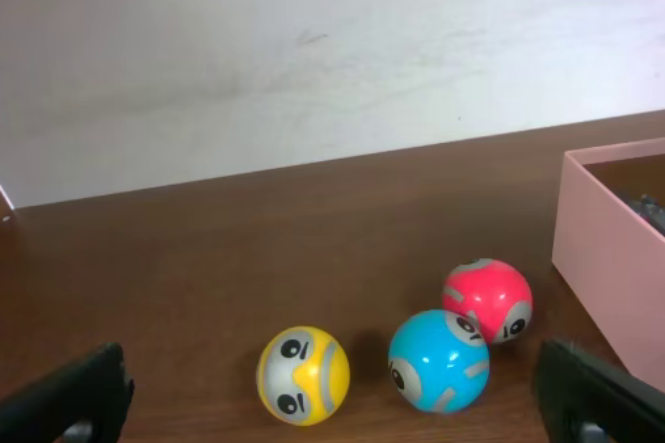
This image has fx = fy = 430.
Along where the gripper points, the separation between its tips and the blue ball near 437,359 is 10.3 cm.
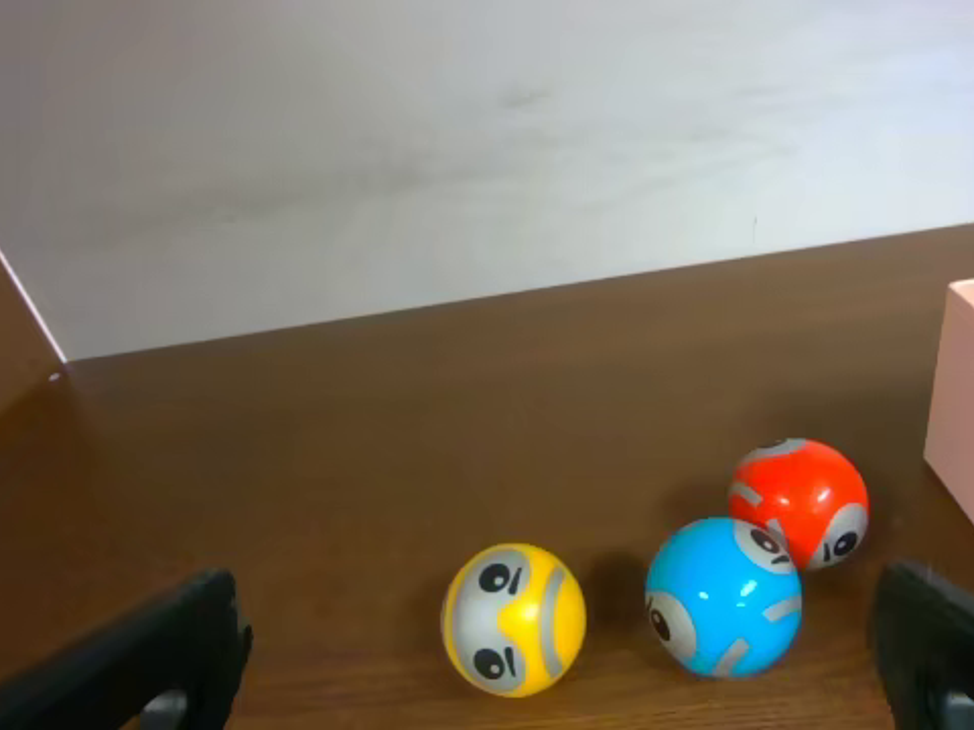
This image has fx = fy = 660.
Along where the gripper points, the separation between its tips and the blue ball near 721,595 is 10.3 cm.
